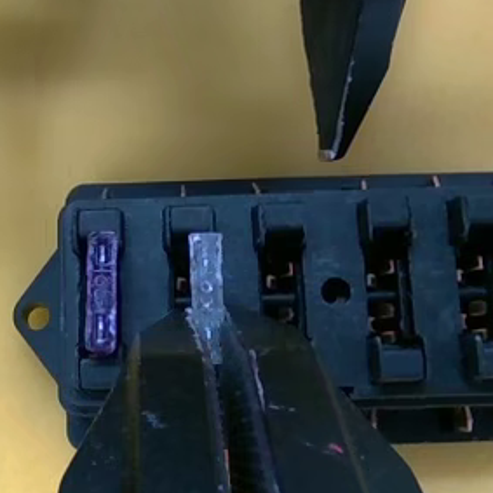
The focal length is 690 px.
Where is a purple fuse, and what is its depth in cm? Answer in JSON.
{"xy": [101, 253], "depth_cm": 10.9}
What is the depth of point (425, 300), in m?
0.107
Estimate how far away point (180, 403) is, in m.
0.071
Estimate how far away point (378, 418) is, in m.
0.123
